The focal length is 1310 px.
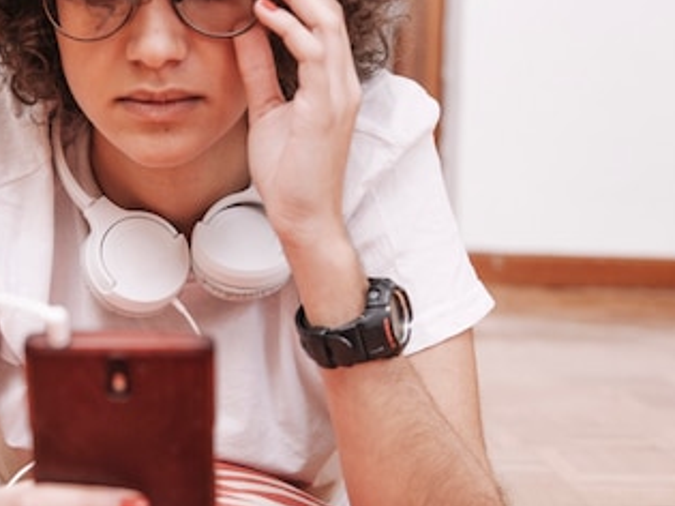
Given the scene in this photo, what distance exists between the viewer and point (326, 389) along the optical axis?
915 mm

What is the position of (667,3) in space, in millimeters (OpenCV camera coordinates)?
(749, -567, 2964)

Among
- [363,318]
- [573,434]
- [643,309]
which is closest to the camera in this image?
[363,318]

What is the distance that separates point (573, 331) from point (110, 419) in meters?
2.06

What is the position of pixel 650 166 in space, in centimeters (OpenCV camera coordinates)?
(72, -20, 303)

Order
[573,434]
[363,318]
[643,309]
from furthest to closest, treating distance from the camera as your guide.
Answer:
[643,309] > [573,434] > [363,318]

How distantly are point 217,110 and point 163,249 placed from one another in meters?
0.11

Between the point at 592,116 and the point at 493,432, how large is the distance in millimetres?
1413

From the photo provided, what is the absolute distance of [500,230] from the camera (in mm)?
3054

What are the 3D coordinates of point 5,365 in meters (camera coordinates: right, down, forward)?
(-0.25, 0.08, 0.98)

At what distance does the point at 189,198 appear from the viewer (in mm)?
974

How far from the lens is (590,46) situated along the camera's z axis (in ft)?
9.79

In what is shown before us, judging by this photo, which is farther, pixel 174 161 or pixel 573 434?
pixel 573 434

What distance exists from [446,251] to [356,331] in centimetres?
15

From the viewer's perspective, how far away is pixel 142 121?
857mm

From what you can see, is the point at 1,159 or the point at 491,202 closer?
the point at 1,159

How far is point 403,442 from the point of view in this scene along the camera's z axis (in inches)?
35.1

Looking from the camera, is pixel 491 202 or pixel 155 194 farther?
pixel 491 202

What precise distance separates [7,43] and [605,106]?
88.6 inches

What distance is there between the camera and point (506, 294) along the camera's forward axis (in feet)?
9.71

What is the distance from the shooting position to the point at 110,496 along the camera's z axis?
0.56 metres

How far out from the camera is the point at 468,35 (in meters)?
3.00

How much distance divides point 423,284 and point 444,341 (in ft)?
0.15
